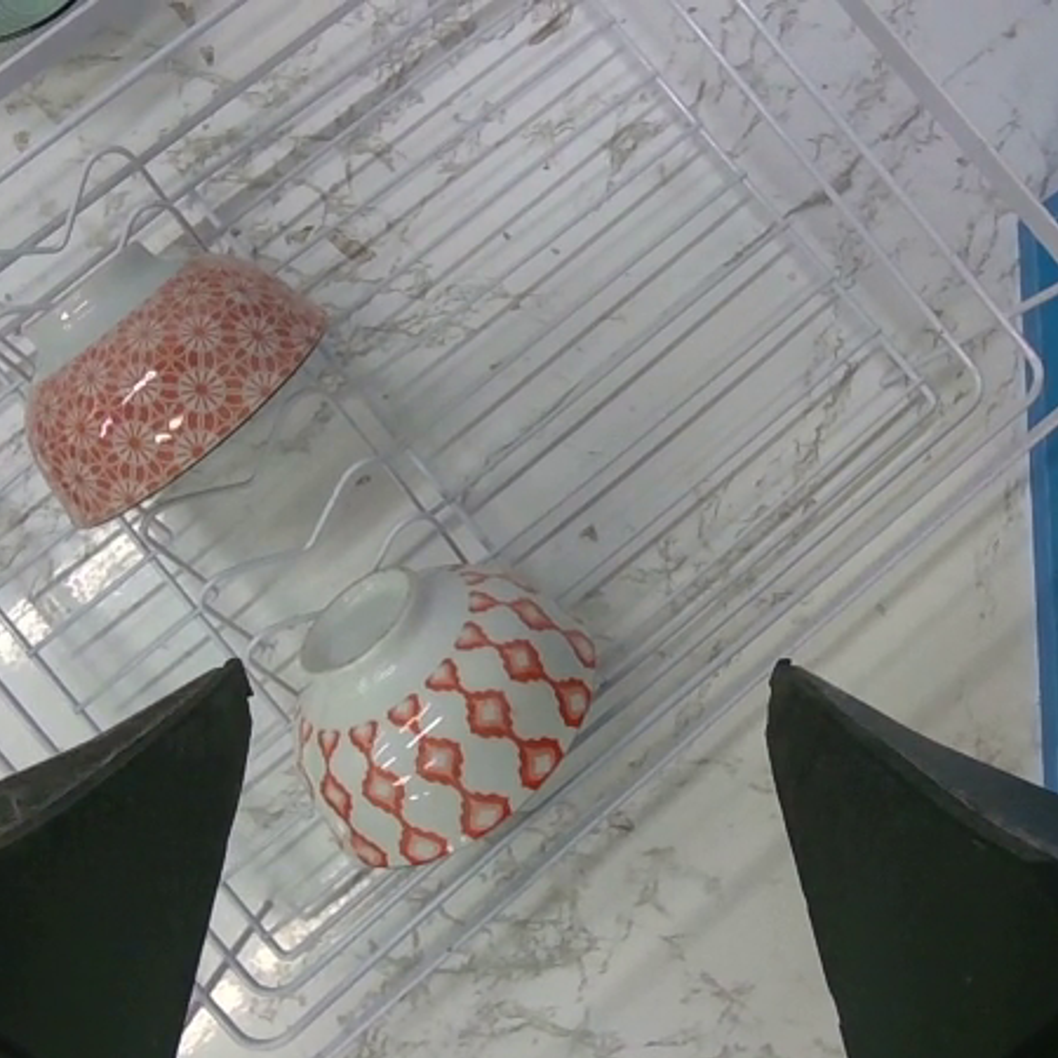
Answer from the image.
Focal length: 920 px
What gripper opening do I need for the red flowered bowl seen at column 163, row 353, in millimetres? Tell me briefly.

67 mm or so.

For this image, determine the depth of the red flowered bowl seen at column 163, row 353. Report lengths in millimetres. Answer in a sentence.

The red flowered bowl seen at column 163, row 353 sits about 277 mm away.

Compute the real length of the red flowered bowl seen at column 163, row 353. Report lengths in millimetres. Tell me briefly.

Somewhere around 95 mm.

